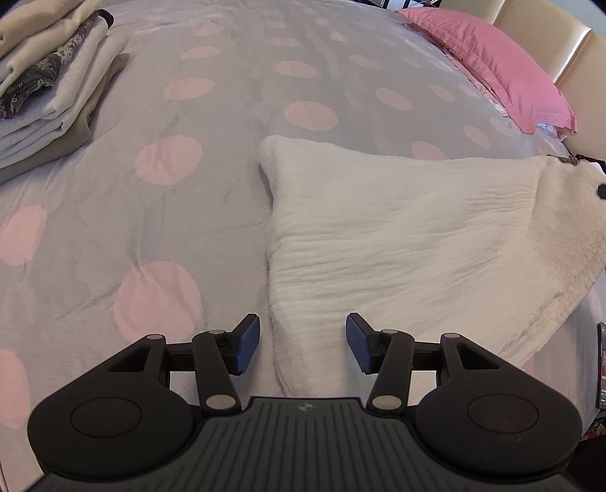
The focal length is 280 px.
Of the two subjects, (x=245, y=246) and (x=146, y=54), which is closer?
(x=245, y=246)

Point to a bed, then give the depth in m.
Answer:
(227,197), 0.234 m

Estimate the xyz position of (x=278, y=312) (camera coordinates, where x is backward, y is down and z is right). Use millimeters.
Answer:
(-165, 35, -17)

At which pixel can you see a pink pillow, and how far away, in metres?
[492, 64], 0.576 metres

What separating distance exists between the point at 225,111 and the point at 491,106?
677 millimetres

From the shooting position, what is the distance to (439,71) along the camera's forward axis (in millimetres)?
572

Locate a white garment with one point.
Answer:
(398, 235)

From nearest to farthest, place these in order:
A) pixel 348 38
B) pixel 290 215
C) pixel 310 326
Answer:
pixel 310 326, pixel 290 215, pixel 348 38

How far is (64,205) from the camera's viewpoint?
0.20 metres

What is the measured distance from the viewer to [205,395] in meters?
0.06

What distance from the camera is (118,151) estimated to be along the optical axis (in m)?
0.24

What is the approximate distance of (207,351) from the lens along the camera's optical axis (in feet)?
0.28

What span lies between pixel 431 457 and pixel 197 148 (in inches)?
11.50

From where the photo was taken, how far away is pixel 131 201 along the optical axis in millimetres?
213

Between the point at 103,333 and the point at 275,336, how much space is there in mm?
126

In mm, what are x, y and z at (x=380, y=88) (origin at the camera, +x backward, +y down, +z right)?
(-409, -279, 125)

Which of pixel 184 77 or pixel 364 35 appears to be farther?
pixel 364 35

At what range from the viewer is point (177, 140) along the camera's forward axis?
0.842 ft

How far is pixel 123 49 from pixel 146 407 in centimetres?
56.8

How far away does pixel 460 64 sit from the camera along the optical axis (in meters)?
0.67
